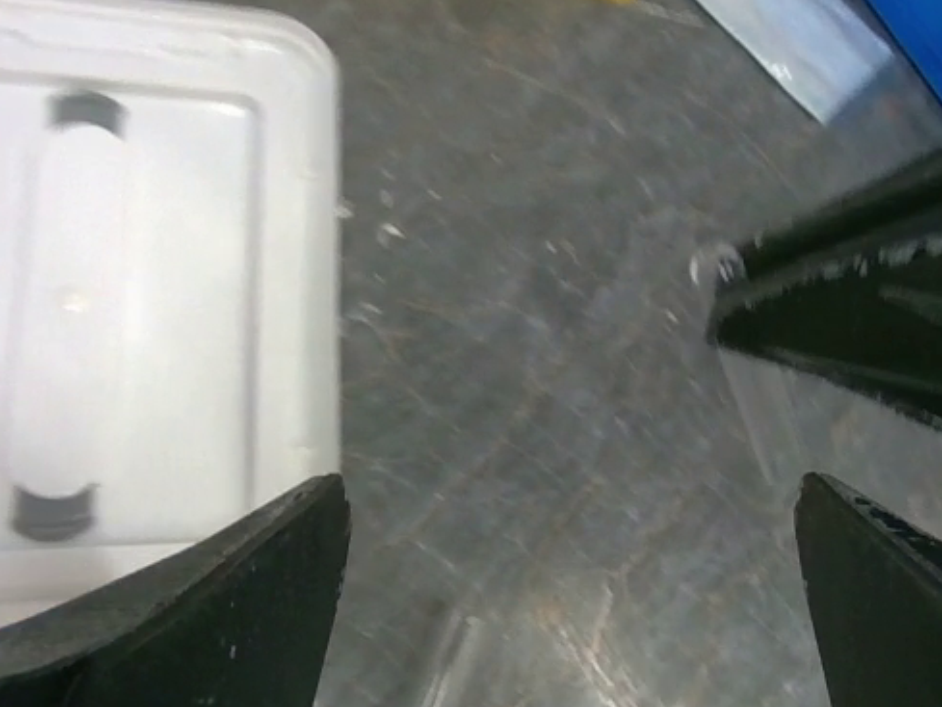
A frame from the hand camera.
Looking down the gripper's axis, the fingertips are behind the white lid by 209 mm.
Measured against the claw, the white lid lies left.
